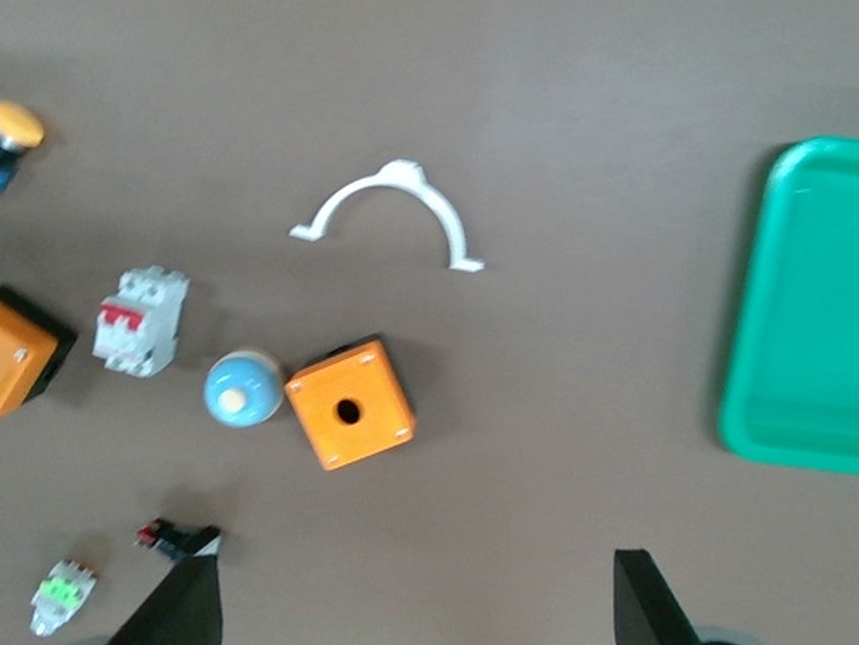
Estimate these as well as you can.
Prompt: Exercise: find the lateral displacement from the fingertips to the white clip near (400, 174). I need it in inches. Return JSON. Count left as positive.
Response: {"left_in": 1.3}

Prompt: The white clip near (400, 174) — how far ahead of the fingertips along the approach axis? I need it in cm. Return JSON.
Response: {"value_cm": 37.8}

